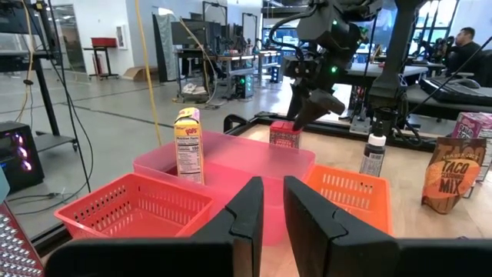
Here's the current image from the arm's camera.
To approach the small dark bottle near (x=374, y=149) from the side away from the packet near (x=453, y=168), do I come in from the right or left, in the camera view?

left

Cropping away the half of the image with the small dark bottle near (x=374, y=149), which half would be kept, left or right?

left

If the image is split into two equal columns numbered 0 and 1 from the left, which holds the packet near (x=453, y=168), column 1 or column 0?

column 1

